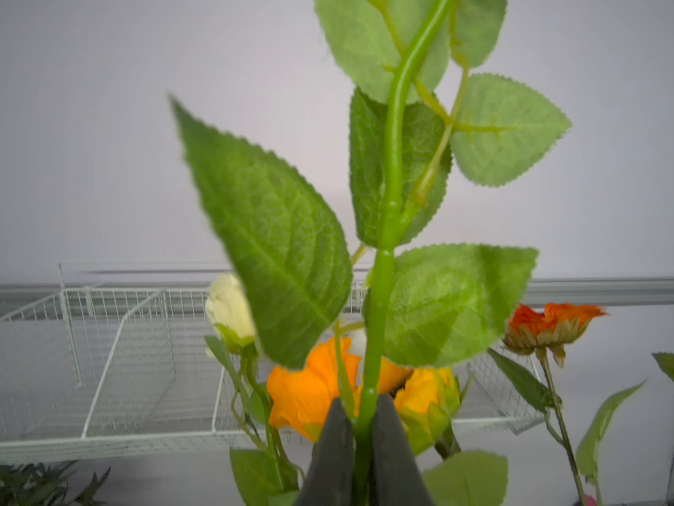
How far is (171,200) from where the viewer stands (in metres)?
0.422

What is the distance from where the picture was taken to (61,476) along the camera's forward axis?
359 mm

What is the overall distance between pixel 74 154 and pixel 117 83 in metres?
0.108

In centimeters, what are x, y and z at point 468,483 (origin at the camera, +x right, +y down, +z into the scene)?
(7.5, 12.3, 15.9)

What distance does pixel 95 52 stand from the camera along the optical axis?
381mm

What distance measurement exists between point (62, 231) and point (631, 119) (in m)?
0.857

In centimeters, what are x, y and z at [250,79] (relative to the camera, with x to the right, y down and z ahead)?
(-11.7, -22.2, 39.4)

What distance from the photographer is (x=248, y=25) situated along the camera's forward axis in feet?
1.249

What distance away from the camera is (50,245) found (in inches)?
16.77

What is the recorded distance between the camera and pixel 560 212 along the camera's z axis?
0.434 meters

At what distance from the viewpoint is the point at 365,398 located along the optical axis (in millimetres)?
75

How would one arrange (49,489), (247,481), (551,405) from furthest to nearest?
(49,489), (551,405), (247,481)

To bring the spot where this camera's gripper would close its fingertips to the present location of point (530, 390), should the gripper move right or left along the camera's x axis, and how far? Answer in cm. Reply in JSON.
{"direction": "right", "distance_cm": 17.0}

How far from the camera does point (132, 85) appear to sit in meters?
0.390

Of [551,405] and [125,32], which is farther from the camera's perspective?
[125,32]

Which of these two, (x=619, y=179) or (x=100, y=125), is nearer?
(x=100, y=125)

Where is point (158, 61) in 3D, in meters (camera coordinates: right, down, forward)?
(-0.234, -0.236, 0.386)

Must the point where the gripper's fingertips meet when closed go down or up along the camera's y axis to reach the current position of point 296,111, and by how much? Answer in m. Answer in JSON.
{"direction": "up", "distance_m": 0.236}

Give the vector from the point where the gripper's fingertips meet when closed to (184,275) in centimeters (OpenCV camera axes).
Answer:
(-23.3, -1.8, 34.7)

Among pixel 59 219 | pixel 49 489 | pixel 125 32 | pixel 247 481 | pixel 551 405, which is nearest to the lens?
pixel 247 481

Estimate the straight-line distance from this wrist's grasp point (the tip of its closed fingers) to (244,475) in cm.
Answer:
13.0

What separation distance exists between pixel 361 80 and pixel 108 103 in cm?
47.0

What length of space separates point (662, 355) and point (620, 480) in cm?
46.9

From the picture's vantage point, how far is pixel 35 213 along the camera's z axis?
1.366 feet

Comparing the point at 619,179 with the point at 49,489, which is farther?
the point at 619,179

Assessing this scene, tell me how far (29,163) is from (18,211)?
6.4 cm

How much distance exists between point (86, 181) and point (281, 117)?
28.1 centimetres
